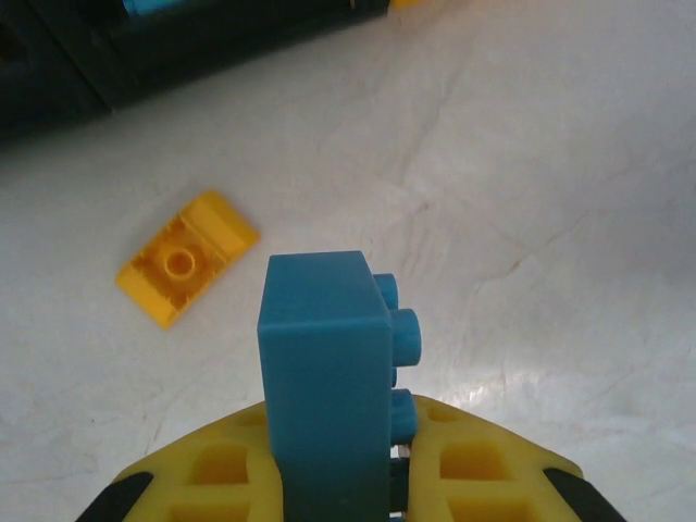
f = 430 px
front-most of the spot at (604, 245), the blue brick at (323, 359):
The blue brick at (323, 359)
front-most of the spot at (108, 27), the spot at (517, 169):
The spot at (108, 27)
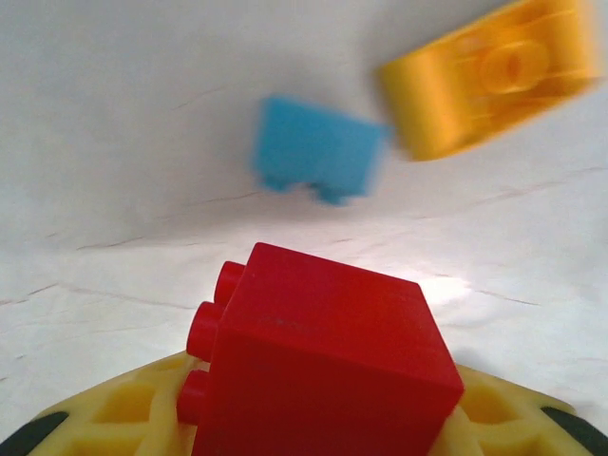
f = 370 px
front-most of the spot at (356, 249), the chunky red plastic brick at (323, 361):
The chunky red plastic brick at (323, 361)
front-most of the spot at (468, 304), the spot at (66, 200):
The spot at (66, 200)
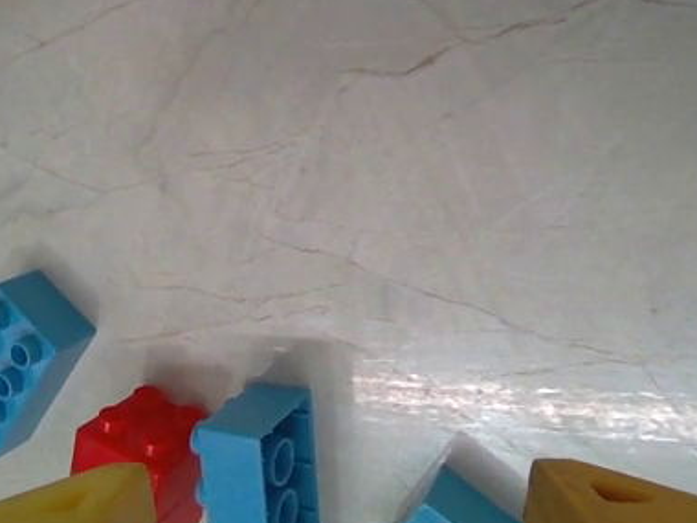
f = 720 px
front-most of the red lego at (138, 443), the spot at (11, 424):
The red lego at (138, 443)
